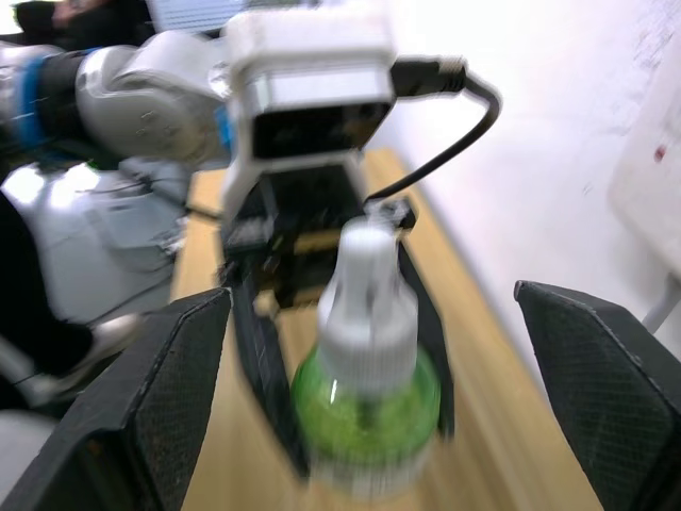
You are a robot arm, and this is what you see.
How far is the point at (110, 96) from me, looking through this camera? 0.209 metres.
How far back from the lens is the point at (190, 380)? 0.076 metres.
How far away does the point at (562, 182) sit from the point where this was shot? 0.283 metres.
